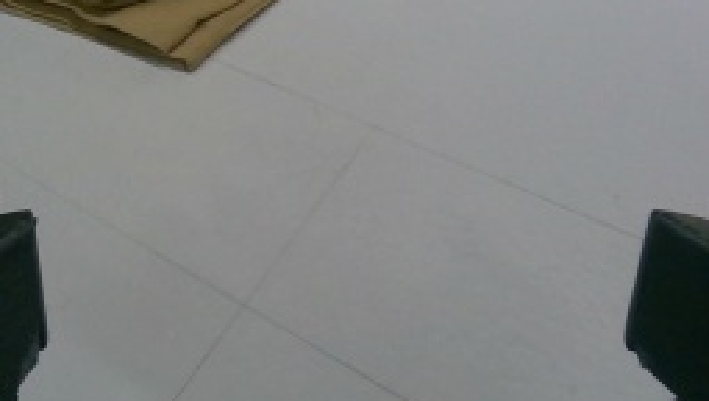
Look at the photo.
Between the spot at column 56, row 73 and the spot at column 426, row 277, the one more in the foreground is the spot at column 426, row 277.
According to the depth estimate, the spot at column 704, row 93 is twenty-seven centimetres from the camera.
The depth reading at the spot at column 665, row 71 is twenty-eight centimetres.
